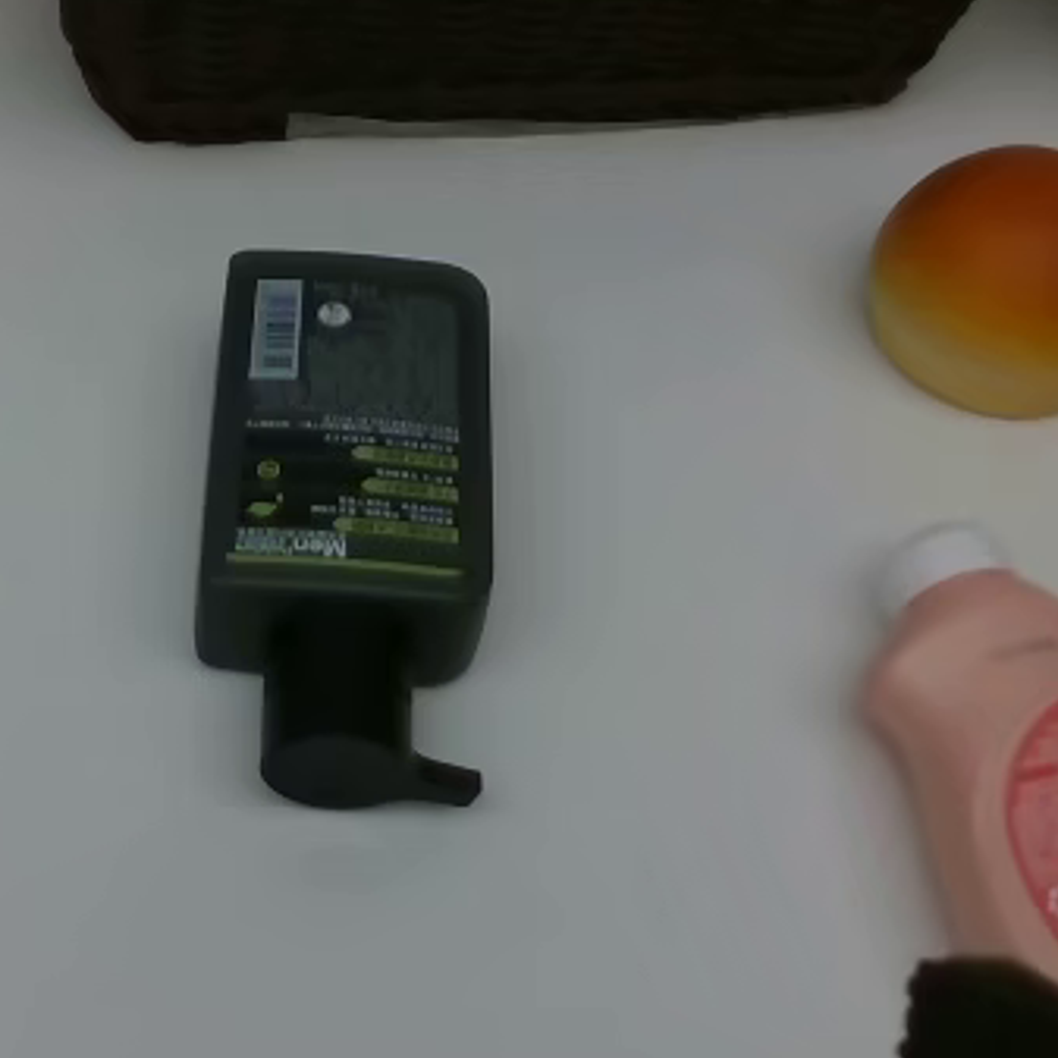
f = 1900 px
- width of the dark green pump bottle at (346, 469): 6 centimeters
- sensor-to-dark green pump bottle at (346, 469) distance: 42 centimeters
